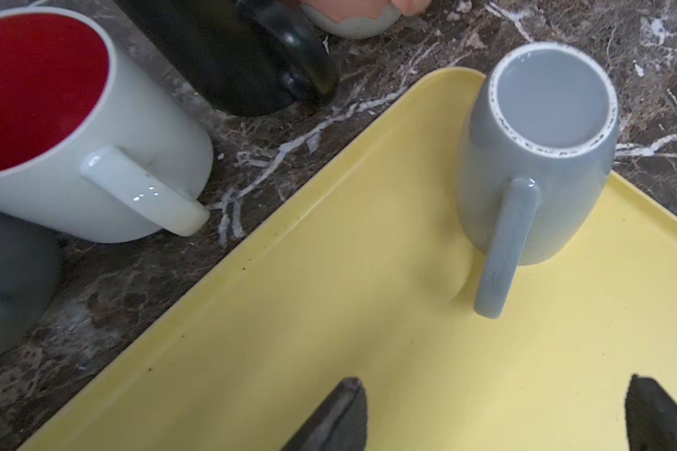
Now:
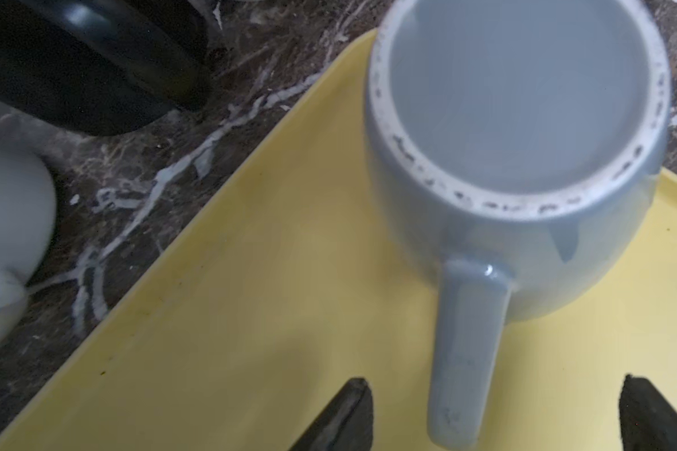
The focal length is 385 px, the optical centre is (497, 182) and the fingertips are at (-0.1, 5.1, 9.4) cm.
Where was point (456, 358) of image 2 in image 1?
[503, 237]
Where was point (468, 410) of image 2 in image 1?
[505, 277]
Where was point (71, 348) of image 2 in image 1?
[217, 253]
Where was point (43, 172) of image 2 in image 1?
[204, 133]
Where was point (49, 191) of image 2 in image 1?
[209, 146]
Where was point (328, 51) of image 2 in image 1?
[402, 79]
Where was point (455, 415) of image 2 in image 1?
[498, 277]
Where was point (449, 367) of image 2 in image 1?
[498, 243]
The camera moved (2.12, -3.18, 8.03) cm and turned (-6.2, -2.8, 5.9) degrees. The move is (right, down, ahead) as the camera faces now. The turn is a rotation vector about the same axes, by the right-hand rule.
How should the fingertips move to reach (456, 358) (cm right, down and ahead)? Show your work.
Same point in image 1: (503, 237)
Lens distortion: small
Without the rotation = (503, 237) rotated by (6.2, 2.8, -5.9) degrees = (525, 193)
Disparity in y = 193 - 358 = -165 px
Pixels from centre = 193 - 182 = 11 px
Depth = (focal length × move down - pixels from centre × move ahead) / disparity = (385 × (-3.18) - 11 × 8.03) / (-165) = (-1224.3 - 88.33) / (-165) = -1312.63 / (-165) = 8.0 cm
Right of the camera ≈ -0.9 cm
Down from the camera ≈ 3.4 cm
Offset = (right, down, depth) - fingertips = (-0.9, 3.4, 8.0) - (-0.1, 5.1, 9.4) = (-0.8, -1.7, -1.4) cm
If I closed now, would that point be between the fingertips? no
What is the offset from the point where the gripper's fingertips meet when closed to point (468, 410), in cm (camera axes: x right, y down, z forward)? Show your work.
Same point in image 1: (505, 277)
Lens distortion: small
Without the rotation = (505, 277) rotated by (6.2, 2.8, -5.9) degrees = (531, 232)
Disparity in y = 232 - 410 = -178 px
Pixels from centre = 232 - 182 = 50 px
Depth = (focal length × move down - pixels from centre × move ahead) / disparity = (385 × (-3.18) - 50 × 8.03) / (-178) = (-1224.3 - 401.5) / (-178) = -1625.8 / (-178) = 9.1 cm
Right of the camera ≈ -0.7 cm
Down from the camera ≈ 5.0 cm
Offset = (right, down, depth) - fingertips = (-0.7, 5.0, 9.1) - (-0.1, 5.1, 9.4) = (-0.6, -0.1, -0.3) cm
If I closed now, would that point be between the fingertips? yes
